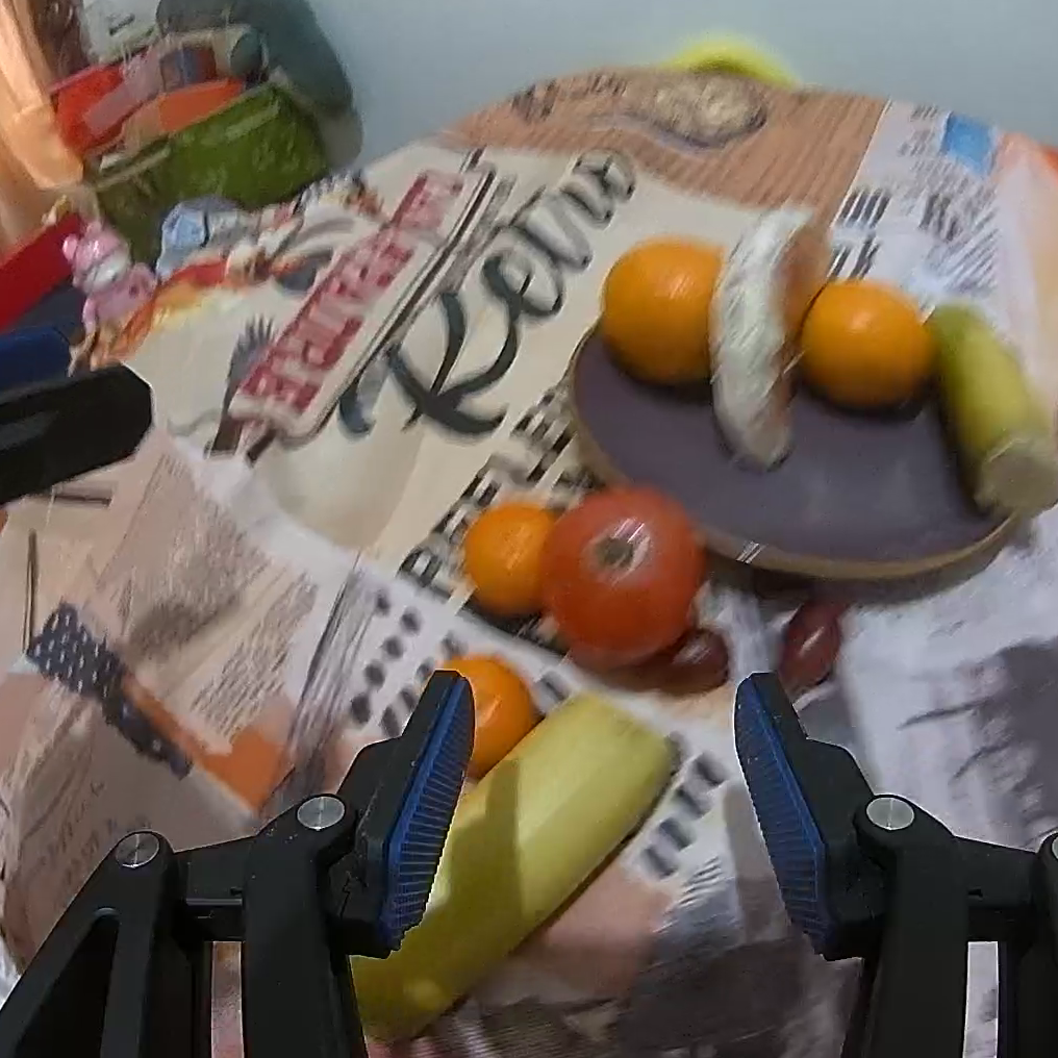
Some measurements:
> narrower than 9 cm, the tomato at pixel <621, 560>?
yes
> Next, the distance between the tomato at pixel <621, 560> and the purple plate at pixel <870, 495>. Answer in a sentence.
I get 11.6 cm.
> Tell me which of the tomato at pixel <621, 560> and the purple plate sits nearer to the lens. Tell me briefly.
The tomato, I think.
